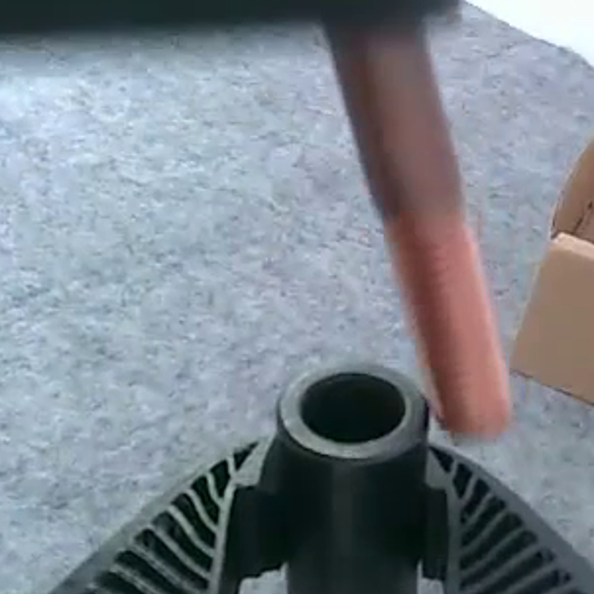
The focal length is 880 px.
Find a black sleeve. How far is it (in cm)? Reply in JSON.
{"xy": [349, 504], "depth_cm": 11.4}
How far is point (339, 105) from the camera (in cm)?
47.4
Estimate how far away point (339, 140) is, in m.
0.450
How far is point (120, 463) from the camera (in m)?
0.296
